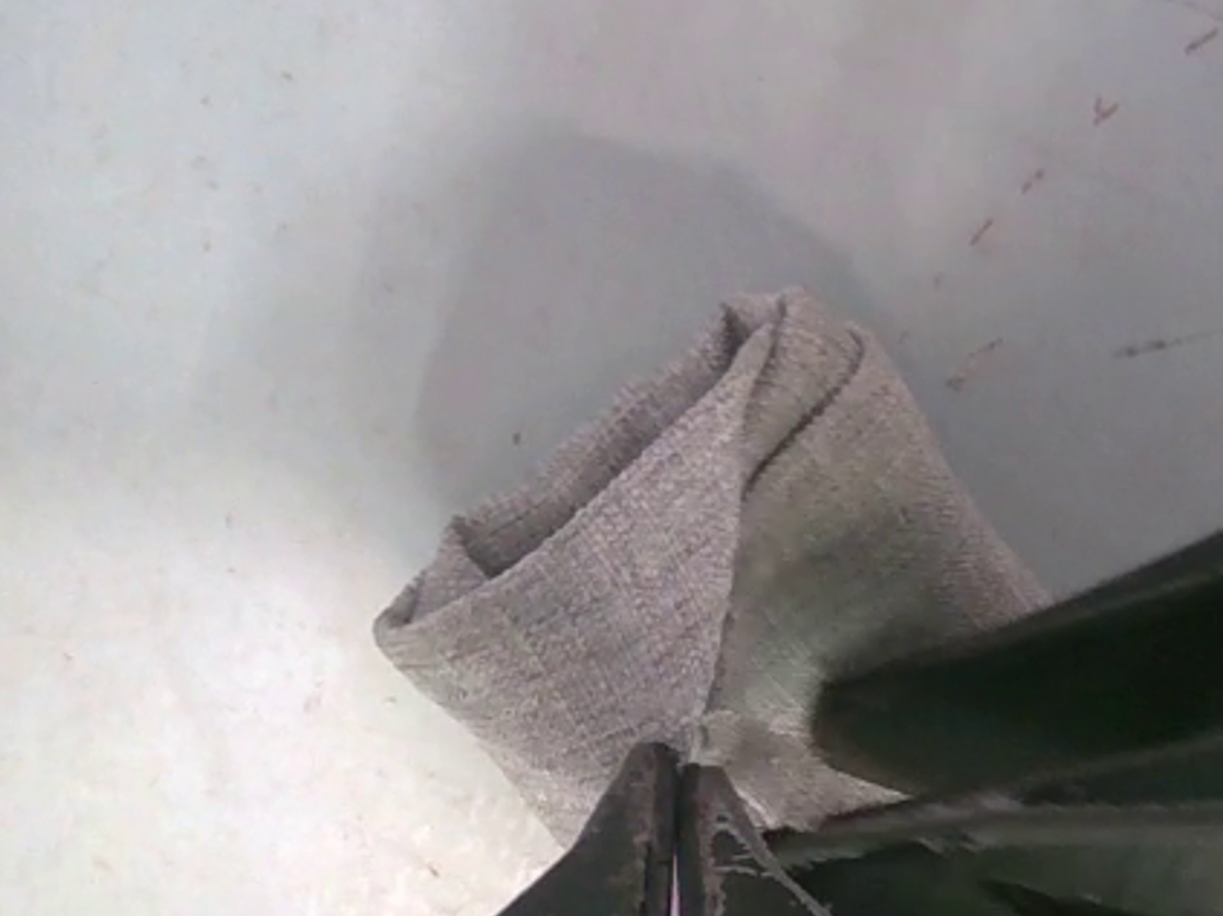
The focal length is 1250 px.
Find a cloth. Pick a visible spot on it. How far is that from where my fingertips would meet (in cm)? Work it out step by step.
Where the fingertips would meet: at (681, 795), depth ~ 14.9 cm
Cloth: at (744, 541), depth ~ 17.3 cm
Forward = object depth - fingertip depth = 17.3 - 14.9 = 2.4 cm
Right of the fingertips ~ 0.9 cm
Down from the fingertips ~ -3.2 cm
Total distance = sqrt(forward**2 + right**2 + down**2) = sqrt(2.4**2 + 0.9**2 + (-3.2)**2) = 4.1 cm
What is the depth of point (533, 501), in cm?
16.3
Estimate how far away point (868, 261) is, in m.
0.193
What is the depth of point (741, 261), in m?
0.190
